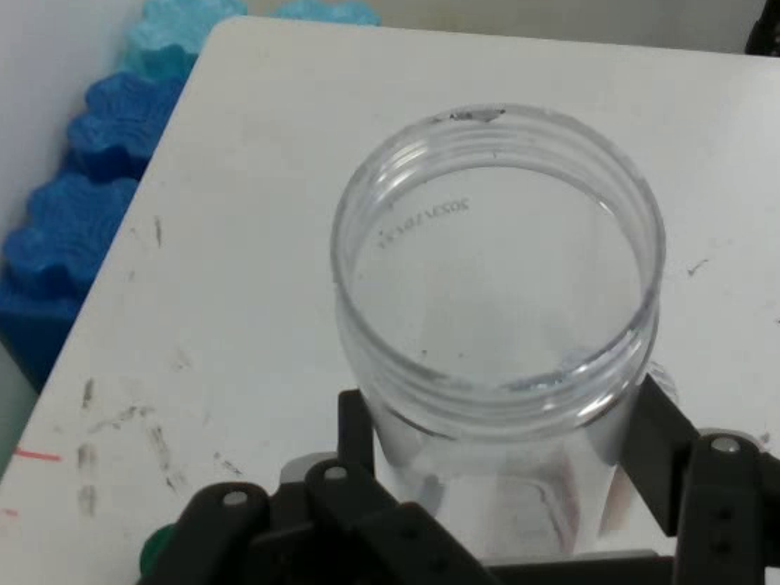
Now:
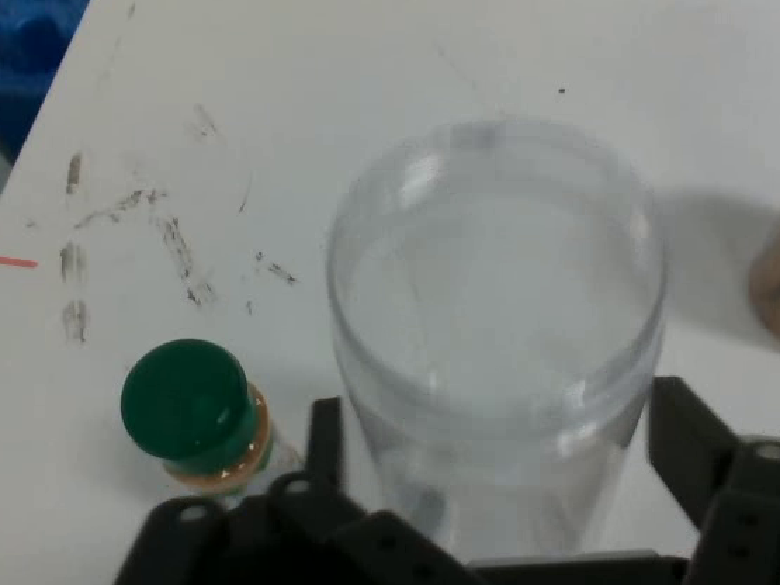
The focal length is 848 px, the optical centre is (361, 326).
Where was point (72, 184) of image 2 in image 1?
[86, 401]
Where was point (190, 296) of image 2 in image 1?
[168, 482]
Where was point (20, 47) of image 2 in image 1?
[38, 283]
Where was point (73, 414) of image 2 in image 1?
[85, 566]
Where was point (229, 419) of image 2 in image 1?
hidden
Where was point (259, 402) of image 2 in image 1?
hidden
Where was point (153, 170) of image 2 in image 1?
[145, 392]
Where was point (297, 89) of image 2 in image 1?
[246, 337]
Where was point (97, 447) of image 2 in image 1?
out of view
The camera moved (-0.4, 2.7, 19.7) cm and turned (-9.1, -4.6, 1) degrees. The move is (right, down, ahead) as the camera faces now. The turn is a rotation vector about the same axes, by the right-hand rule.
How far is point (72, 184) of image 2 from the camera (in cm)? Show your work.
Match in image 1: (86, 401)
Lens distortion: small
Without the rotation = (86, 401) rotated by (9.1, 4.6, -1) degrees = (160, 270)
Disparity in x = 160 - 72 = 88 px
Pixels from centre = 160 - 361 = -201 px
Depth = (focal length * move right - pixels from centre * move ahead) / disparity = (848 * (-0.4) - (-201) * 19.7) / 88 = (-339.2 - (-3959.7)) / 88 = 3620.5 / 88 = 41.1 cm
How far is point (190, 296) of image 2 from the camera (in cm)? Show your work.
Match in image 1: (168, 482)
Lens distortion: small
Without the rotation = (168, 482) rotated by (9.1, 4.6, -1) degrees = (243, 347)
Disparity in x = 243 - 190 = 53 px
Pixels from centre = 243 - 361 = -118 px
Depth = (focal length * move right - pixels from centre * move ahead) / disparity = (848 * (-0.4) - (-118) * 19.7) / 53 = (-339.2 - (-2324.6)) / 53 = 1985.4 / 53 = 37.5 cm
